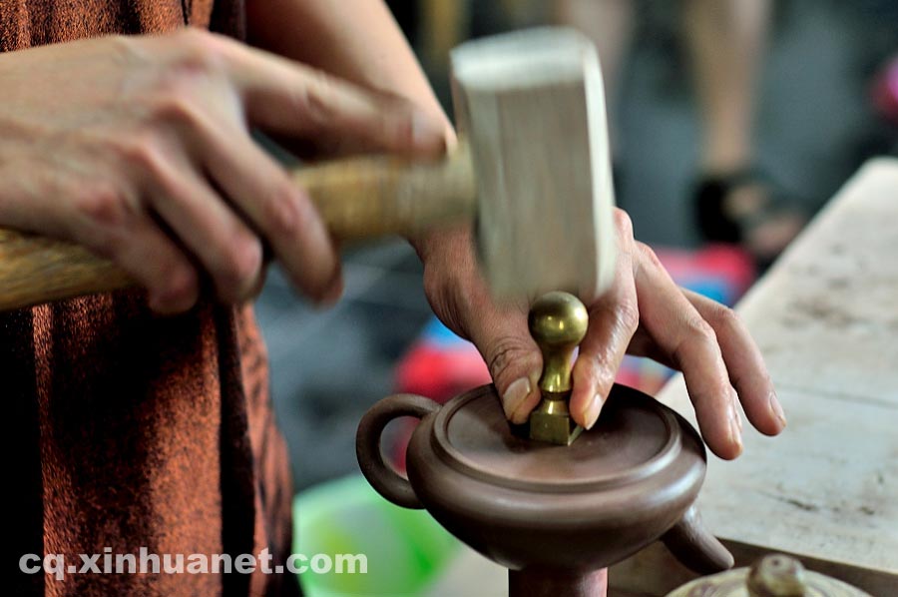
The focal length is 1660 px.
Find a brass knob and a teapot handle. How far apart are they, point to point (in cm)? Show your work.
Brass knob: at (558, 356), depth ≈ 67.7 cm
Teapot handle: at (372, 446), depth ≈ 74.0 cm
Difference across the image ≈ 8.9 cm
Depth difference = 74.0 − 67.7 = 6.3 cm
Total distance = √(difference across the image² + depth difference²) = √(8.9² + 6.3²) = 10.9 cm
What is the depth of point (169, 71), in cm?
57.5
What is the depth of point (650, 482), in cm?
65.2
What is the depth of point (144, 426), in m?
0.757
